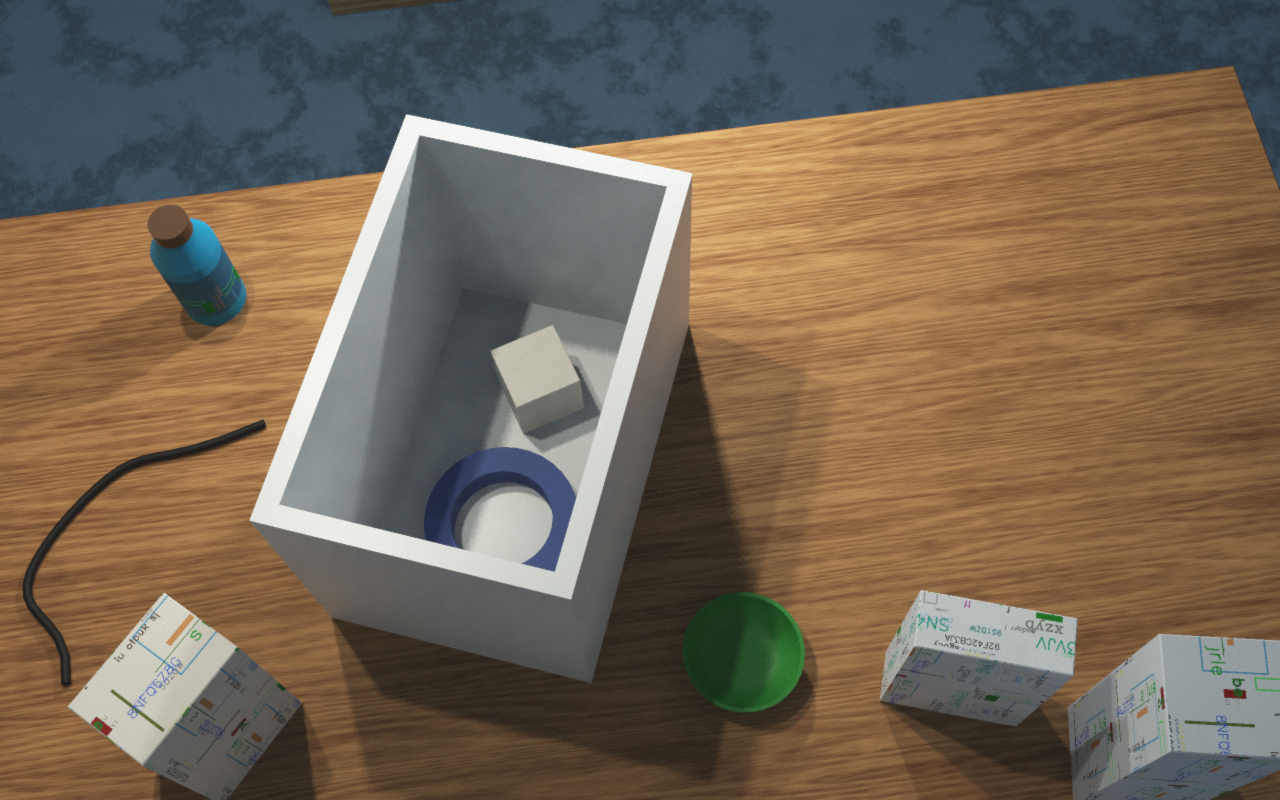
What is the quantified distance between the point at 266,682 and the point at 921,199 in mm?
647

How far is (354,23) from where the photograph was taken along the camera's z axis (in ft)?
7.36

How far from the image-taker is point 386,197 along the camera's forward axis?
934 millimetres

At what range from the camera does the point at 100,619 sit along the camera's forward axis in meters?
1.05

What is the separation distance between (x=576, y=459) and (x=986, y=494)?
1.030 ft

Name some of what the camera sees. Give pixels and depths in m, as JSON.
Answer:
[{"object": "block", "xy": [538, 379], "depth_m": 1.060}, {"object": "bottle", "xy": [195, 266], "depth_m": 1.070}]

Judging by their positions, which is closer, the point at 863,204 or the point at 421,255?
the point at 421,255

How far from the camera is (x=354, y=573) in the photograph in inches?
35.41

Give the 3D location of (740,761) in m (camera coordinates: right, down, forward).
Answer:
(0.071, 0.255, 0.997)

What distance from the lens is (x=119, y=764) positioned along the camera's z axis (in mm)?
1005

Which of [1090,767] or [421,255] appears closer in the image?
[1090,767]

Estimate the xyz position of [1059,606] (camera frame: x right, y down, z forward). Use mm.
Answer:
(308, 152, 1037)

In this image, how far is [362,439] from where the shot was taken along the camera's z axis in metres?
0.98

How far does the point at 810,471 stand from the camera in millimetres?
1084

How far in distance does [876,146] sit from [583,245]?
31.2cm

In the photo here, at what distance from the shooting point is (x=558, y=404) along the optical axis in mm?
1079

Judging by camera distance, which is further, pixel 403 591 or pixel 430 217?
pixel 430 217

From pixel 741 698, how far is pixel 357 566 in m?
0.30
